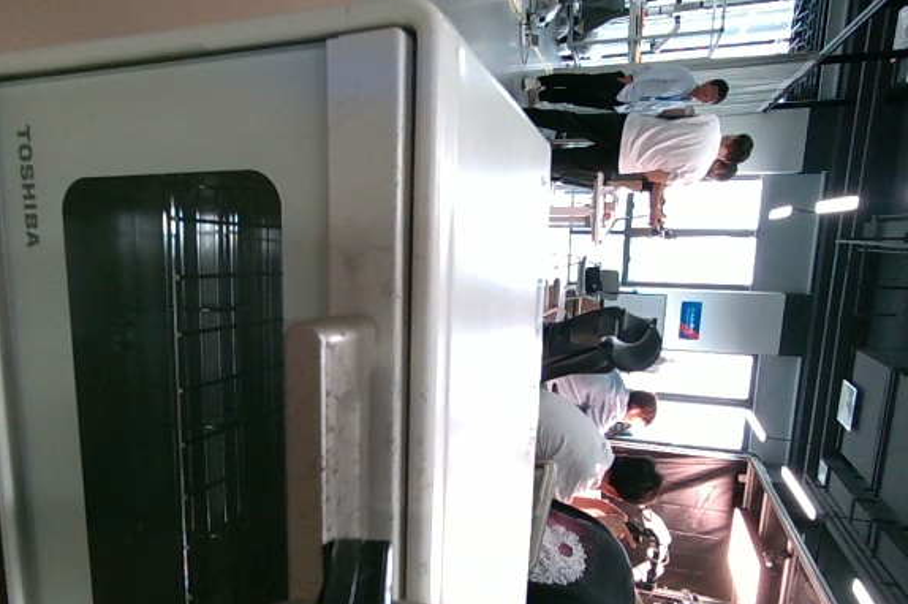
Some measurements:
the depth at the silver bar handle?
It's about 15.5 cm away.
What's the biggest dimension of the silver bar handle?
I'd put the silver bar handle at 5.8 cm.
